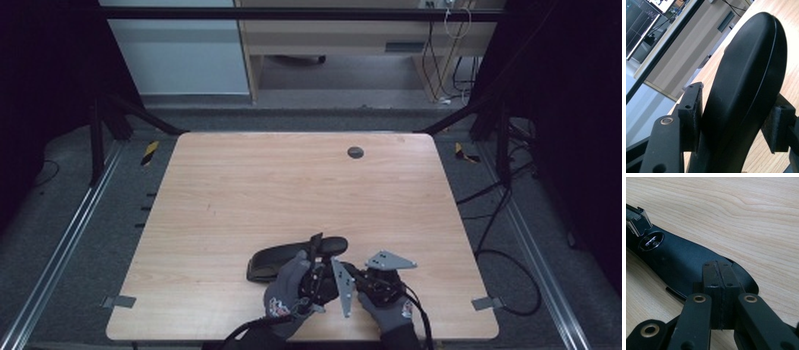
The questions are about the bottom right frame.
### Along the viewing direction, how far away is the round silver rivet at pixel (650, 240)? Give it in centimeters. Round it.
Roughly 16 centimeters.

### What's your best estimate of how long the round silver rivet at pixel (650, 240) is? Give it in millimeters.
Looks like 26 millimeters.

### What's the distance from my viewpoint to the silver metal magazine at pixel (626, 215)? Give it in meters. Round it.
About 0.14 meters from the camera.

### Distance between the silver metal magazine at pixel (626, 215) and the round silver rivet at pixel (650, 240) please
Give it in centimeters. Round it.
Looks like 3 centimeters.

